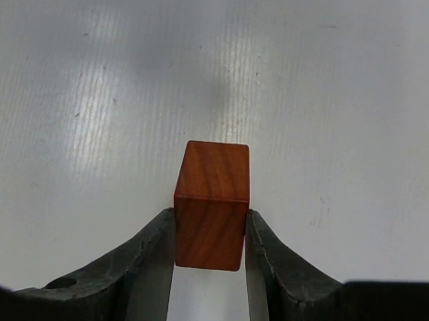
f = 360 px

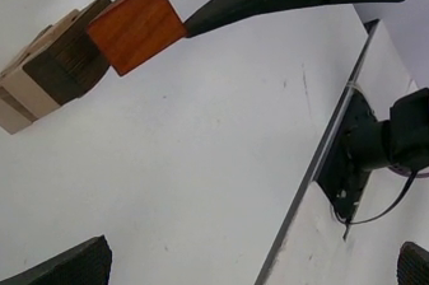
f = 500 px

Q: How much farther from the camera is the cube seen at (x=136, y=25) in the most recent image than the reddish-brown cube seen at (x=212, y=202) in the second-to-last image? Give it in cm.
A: 10.3 cm.
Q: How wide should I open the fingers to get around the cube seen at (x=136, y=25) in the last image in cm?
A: Roughly 4.1 cm.
